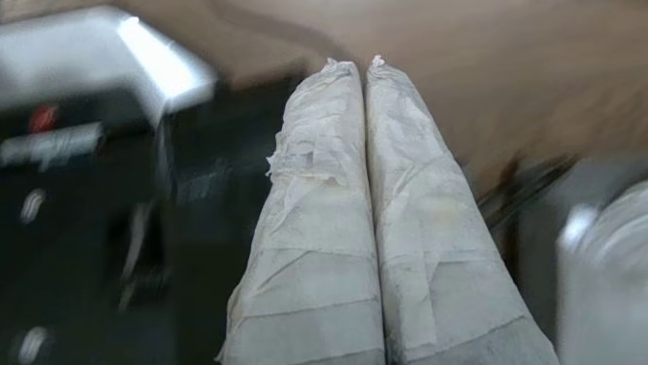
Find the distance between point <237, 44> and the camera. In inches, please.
around 39.3 in
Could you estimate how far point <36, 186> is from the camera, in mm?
around 819 mm
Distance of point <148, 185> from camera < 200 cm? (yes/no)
yes
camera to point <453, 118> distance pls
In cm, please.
around 103.1 cm
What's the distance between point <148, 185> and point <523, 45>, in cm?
around 62.6 cm
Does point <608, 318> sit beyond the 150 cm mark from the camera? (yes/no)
no
